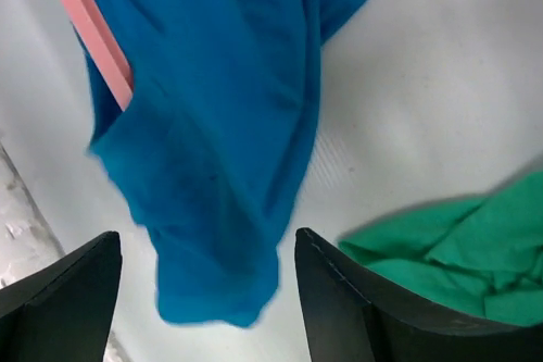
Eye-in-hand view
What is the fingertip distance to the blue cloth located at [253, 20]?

0.202 m.

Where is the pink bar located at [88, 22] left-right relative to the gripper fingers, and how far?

0.043 m to the left.

